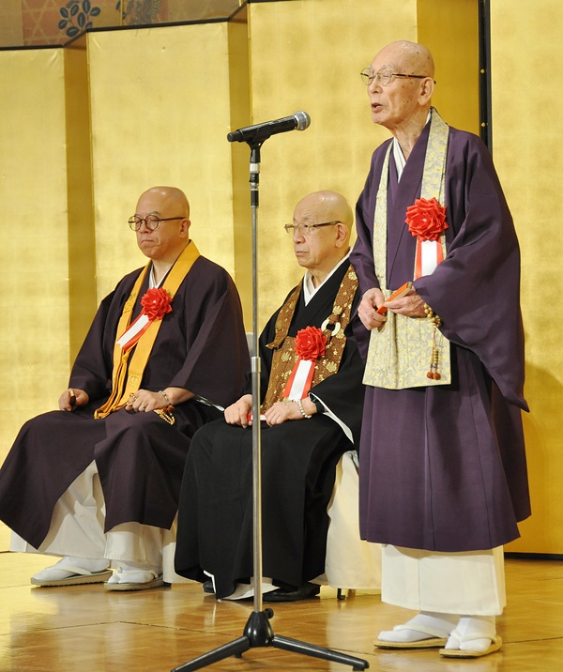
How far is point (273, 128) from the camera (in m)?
6.203
